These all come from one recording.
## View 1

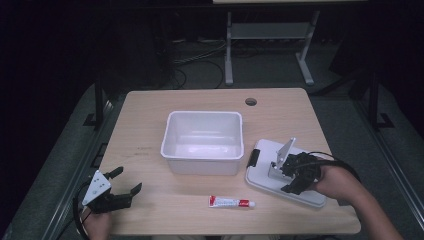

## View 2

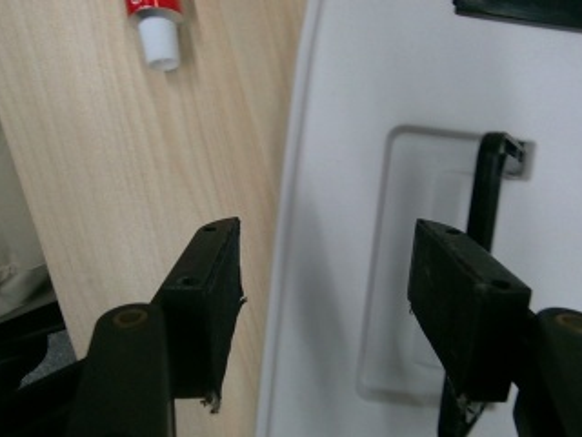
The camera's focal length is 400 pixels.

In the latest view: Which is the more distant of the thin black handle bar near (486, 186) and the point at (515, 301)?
the thin black handle bar near (486, 186)
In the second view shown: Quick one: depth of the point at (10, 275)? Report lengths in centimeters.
26.6 cm
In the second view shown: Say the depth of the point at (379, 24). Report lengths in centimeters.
14.9 cm
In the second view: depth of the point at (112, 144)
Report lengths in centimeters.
17.4 cm
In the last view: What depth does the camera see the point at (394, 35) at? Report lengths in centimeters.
15.0 cm
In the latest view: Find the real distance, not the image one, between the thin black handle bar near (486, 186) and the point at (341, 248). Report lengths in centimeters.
5.9 cm
